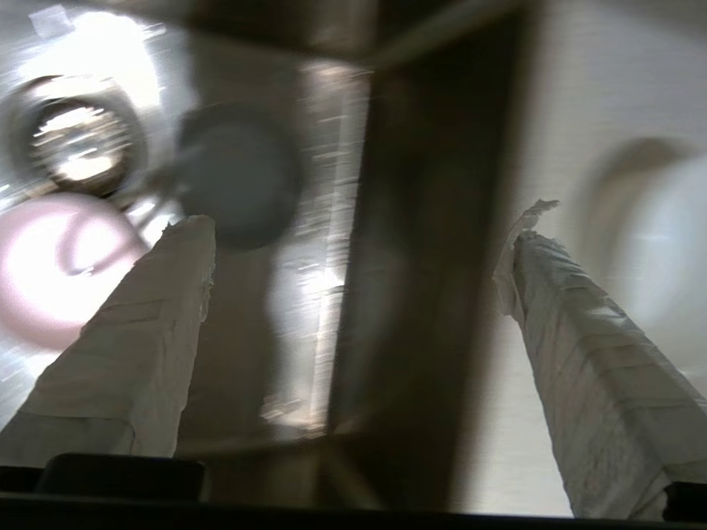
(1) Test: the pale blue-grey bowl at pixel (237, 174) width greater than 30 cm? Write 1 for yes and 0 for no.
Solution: 0
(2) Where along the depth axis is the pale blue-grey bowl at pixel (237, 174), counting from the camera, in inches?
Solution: Approx. 16.1 in.
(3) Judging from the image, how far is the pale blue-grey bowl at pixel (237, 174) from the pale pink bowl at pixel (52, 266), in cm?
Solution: Approx. 16.4 cm.
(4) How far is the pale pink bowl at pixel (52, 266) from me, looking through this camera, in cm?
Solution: Approx. 37.2 cm.
